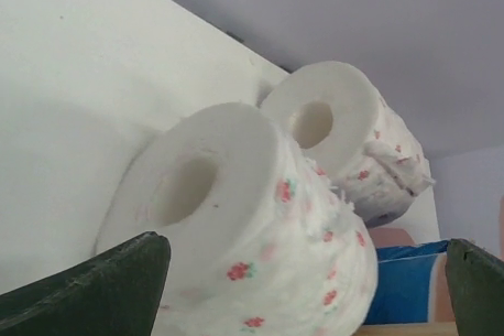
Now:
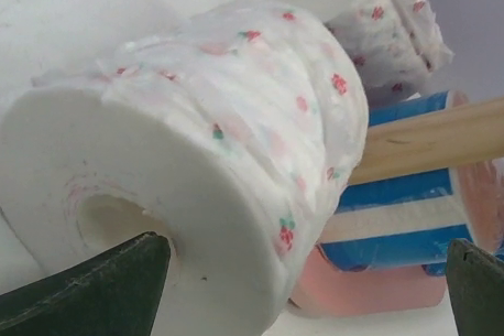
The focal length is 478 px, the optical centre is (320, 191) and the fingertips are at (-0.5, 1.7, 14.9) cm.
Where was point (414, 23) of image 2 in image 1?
[397, 170]
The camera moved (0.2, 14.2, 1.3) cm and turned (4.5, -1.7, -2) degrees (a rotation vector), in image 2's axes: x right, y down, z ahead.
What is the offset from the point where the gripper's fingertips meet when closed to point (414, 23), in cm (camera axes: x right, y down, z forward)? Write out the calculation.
Match in image 1: (397, 170)
Lens distortion: small
Without the rotation = (397, 170) rotated by (-4.5, 1.7, 2) degrees = (412, 211)
Disparity in y = 211 - 23 = 188 px
Pixels from centre = 211 - 191 = 20 px
Depth = (focal length * move down - pixels from centre * move ahead) / disparity = (478 * 14.2 - 20 * 1.3) / 188 = (6787.6 - 26) / 188 = 6761.6 / 188 = 36.0 cm
Right of the camera = (x - centre x) * depth / focal length = (414 - 320) * 36.0 / 478 = 7.1 cm
Down from the camera = (y - centre y) * depth / focal length = (23 - 191) * 36.0 / 478 = -12.7 cm
Offset = (right, down, depth) - fingertips = (7.1, -12.7, 36.0) - (-0.5, 1.7, 14.9) = (7.6, -14.4, 21.1) cm
Would the fingertips close on that exact spot? no
